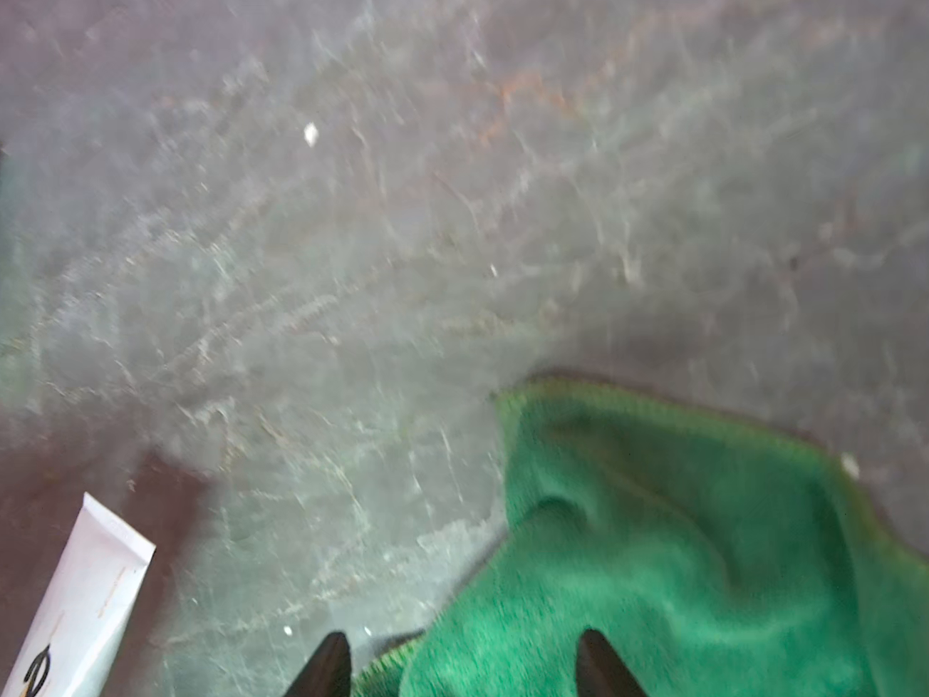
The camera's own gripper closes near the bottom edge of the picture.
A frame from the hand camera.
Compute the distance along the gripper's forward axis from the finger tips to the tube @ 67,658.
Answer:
5 centimetres
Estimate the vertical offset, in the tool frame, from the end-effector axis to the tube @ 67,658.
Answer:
8 centimetres down
